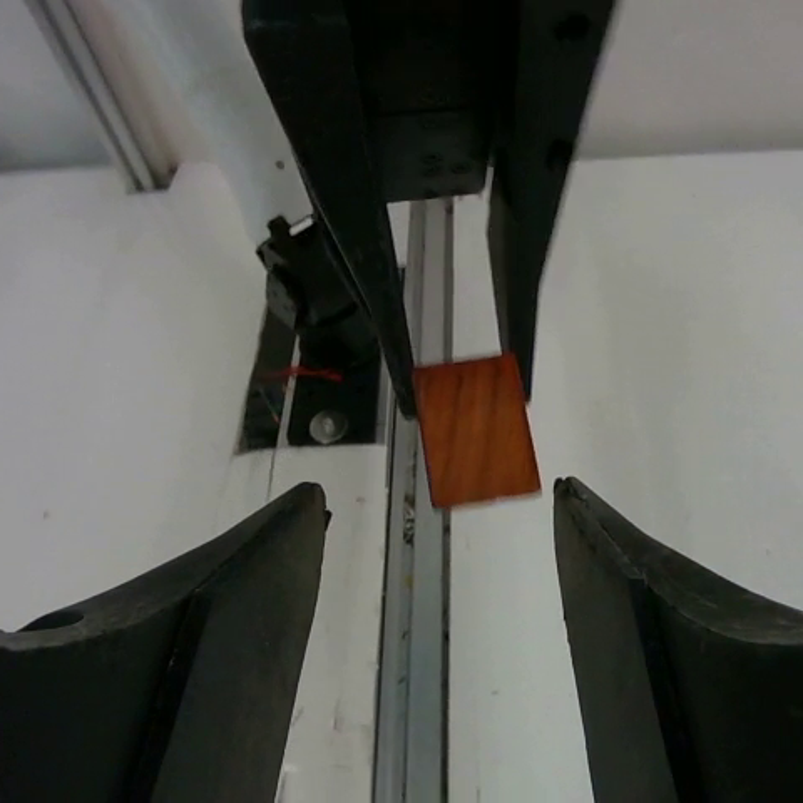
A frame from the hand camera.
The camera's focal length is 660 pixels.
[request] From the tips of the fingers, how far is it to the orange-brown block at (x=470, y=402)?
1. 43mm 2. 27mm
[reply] 1.
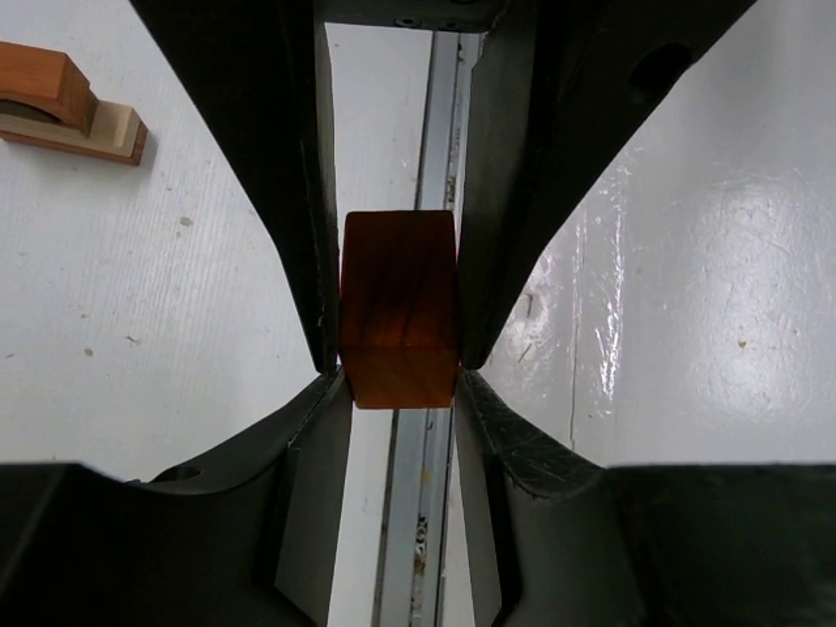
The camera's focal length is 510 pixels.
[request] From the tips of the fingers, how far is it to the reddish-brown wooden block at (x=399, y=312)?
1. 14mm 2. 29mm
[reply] 2.
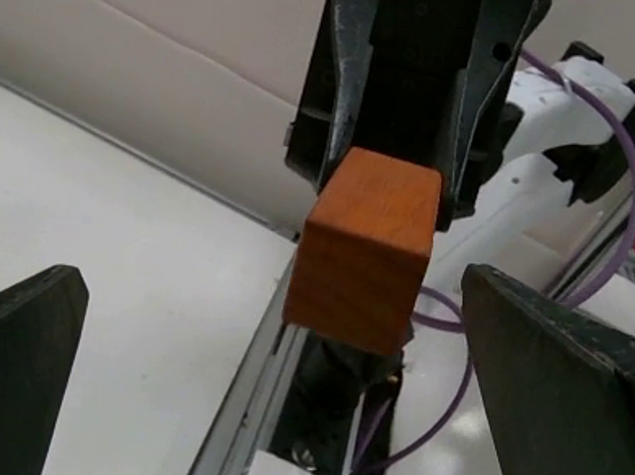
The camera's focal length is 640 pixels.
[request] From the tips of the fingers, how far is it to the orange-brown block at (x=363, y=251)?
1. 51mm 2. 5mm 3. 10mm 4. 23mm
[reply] 4.
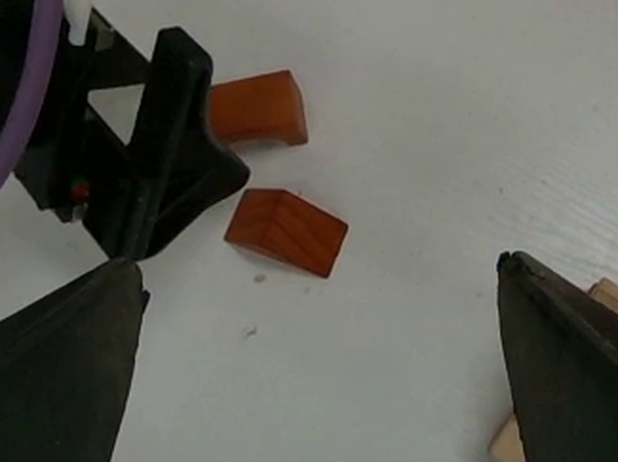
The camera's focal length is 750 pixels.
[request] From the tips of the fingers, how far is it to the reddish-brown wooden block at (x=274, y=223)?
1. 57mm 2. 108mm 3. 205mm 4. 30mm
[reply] 3.
